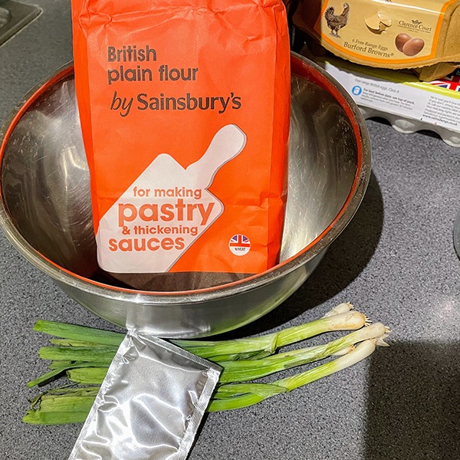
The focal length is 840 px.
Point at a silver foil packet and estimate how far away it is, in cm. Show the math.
Position in the image: (147, 403)
Edges: (69, 458), (195, 356)
Size in the image = √((195 − 69)² + (458 − 356)²) = 162 px
Physical size ≈ 11.5 cm
Distance from the camera = focal length × physical size / size in the image = 840 × 11.5 / 162 = 59.6 cm
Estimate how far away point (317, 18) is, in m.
0.711
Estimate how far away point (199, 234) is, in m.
0.621
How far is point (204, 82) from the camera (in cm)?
57.6
